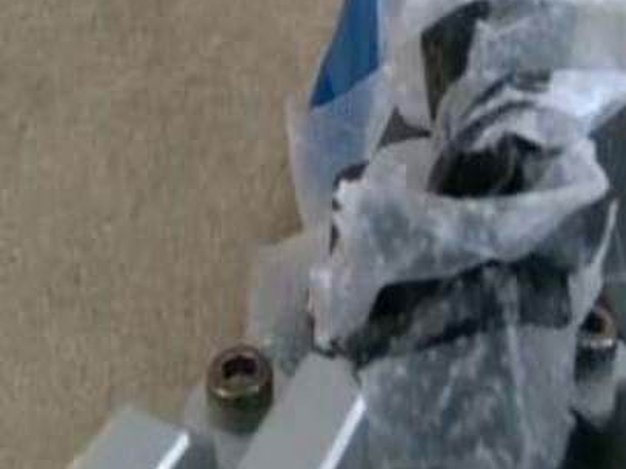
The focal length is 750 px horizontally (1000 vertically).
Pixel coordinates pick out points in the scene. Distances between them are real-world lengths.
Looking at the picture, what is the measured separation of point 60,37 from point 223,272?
115 mm

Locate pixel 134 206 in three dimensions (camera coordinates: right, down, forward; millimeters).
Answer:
(-82, -10, 359)

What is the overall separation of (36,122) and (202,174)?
0.255 ft

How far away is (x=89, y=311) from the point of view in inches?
13.71

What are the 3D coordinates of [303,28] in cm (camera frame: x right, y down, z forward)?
(-0.4, -8.2, 39.2)

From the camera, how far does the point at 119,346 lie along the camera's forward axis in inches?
13.74

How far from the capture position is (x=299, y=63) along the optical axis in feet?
1.274

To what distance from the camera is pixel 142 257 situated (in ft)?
1.170

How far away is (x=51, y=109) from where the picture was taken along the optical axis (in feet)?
1.173

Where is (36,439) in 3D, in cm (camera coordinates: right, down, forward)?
(-11.7, 6.5, 33.7)

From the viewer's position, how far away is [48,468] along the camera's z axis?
33.7 centimetres

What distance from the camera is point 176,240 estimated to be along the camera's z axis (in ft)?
1.185

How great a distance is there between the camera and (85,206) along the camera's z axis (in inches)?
13.95

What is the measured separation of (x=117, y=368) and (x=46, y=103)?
0.323 ft

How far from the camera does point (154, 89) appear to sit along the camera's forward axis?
0.370m
